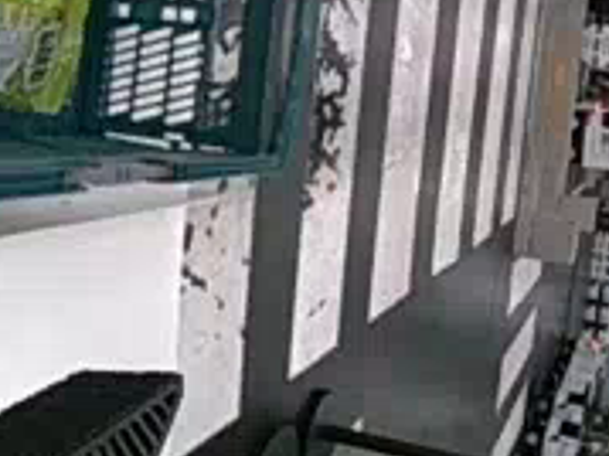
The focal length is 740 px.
**In terms of depth, which comes first from the camera: the spot at <45, 69> or the spot at <328, 406>?**
The spot at <45, 69>.

**In terms of depth, which comes first from the camera: the spot at <219, 284> or the spot at <66, 76>?**
The spot at <66, 76>.

**In terms of depth, which comes first from the camera: the spot at <471, 362> or the spot at <141, 287>?**
The spot at <141, 287>.

**What's the depth to the spot at <580, 355>?**
40 feet.

